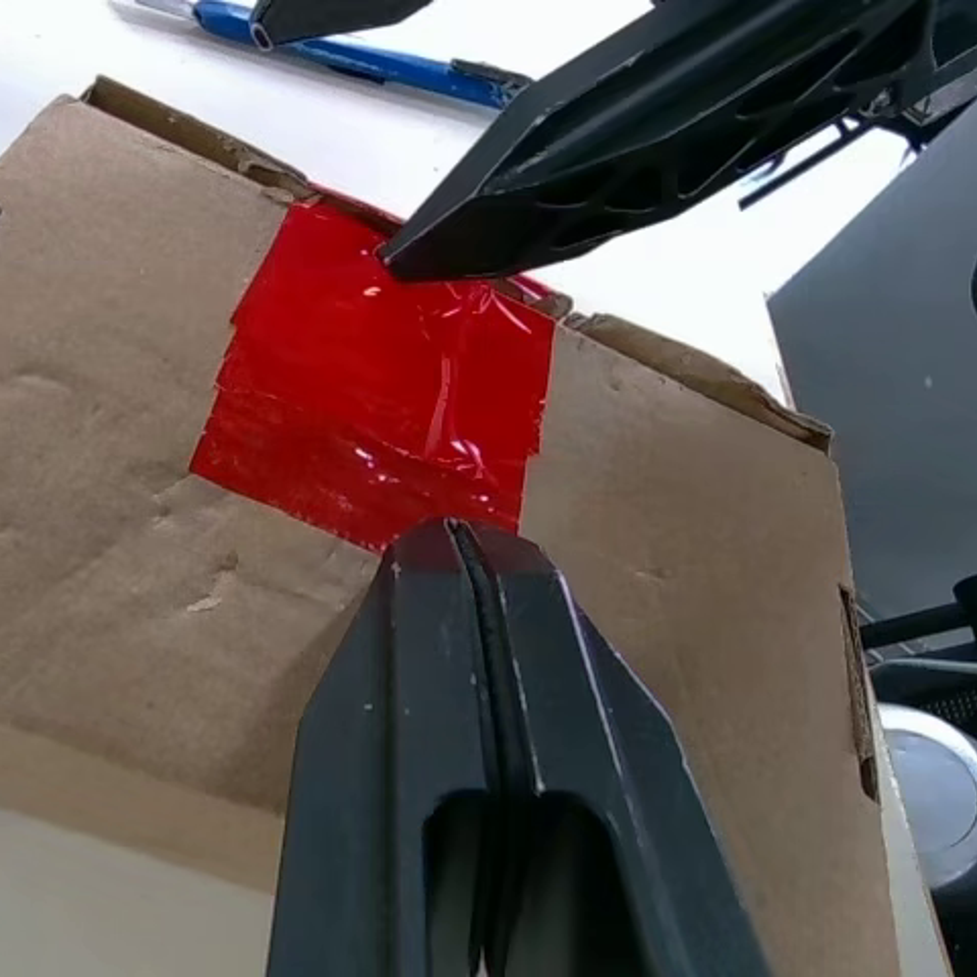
Prompt: Tell me whether the red tape strip is left or right of the box at (78, 497) in the image.
Response: right

Prompt: Would the robot find the red tape strip narrow enough for its fingers, which open to 23 millimeters? (Y/N)
Response: N

